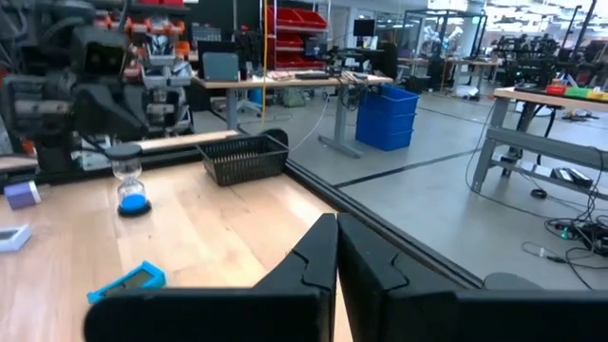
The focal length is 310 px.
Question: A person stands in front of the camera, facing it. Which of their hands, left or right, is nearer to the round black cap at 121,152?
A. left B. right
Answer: B

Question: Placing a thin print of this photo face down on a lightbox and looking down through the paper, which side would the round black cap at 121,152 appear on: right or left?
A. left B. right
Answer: B

